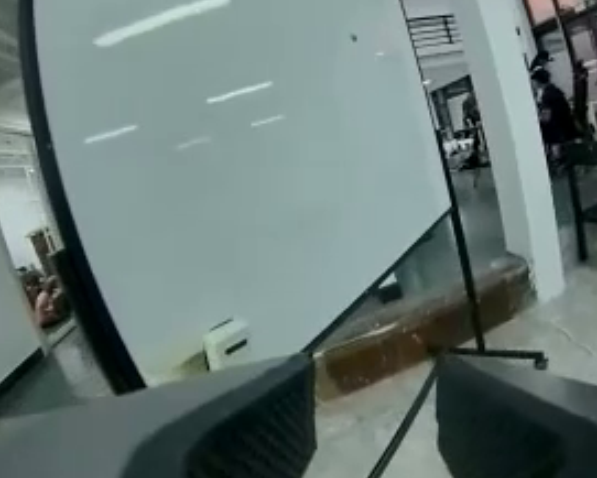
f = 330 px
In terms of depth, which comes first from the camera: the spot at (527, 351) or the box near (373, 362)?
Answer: The spot at (527, 351)
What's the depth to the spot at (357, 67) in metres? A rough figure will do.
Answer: 0.8 meters
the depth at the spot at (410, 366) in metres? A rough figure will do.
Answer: 1.6 meters
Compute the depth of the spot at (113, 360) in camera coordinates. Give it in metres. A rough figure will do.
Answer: 0.4 meters
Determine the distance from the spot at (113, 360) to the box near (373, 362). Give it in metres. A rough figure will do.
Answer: 1.4 meters
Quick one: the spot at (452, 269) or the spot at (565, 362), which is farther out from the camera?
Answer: The spot at (452, 269)
